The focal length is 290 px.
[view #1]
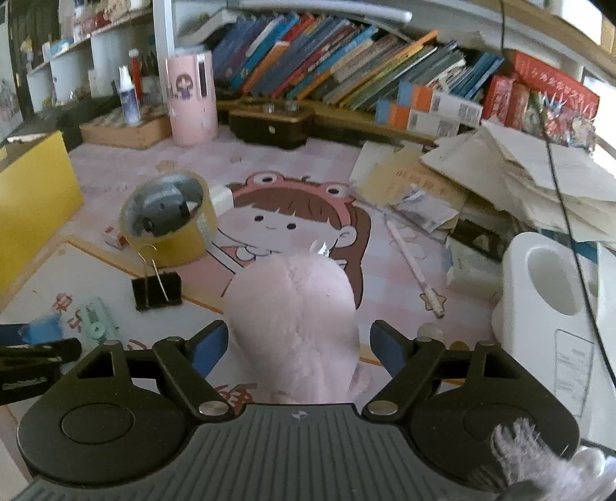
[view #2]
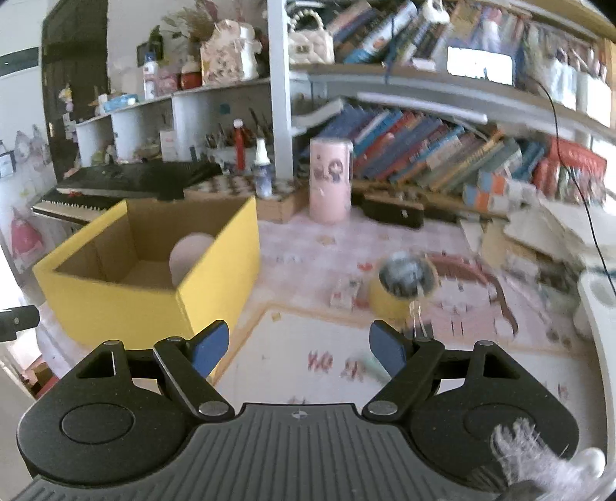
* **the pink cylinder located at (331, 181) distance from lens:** 0.535 m
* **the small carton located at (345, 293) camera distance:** 0.371 m
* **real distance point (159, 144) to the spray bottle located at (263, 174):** 0.711 m
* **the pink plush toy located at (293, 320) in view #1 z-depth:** 0.109 m
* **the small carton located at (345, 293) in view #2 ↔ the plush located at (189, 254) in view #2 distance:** 0.211 m
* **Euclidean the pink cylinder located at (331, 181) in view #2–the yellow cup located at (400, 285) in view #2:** 0.279 m
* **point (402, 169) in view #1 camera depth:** 0.377 m
